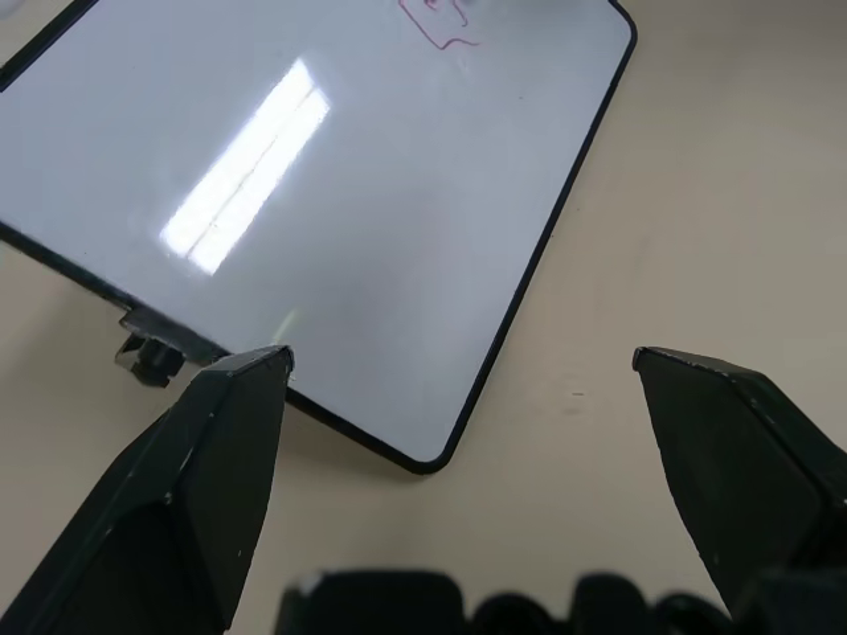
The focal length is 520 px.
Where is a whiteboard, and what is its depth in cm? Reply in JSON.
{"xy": [327, 179], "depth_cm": 19.2}
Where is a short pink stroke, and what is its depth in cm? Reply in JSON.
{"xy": [459, 40], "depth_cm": 23.8}
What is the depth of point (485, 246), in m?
0.220
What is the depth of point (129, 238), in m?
0.151
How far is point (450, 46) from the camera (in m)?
0.235
